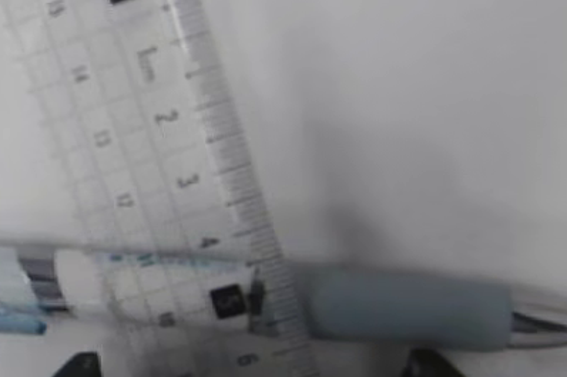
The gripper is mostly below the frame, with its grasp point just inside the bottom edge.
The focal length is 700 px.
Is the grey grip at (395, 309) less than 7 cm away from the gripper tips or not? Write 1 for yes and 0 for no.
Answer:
1
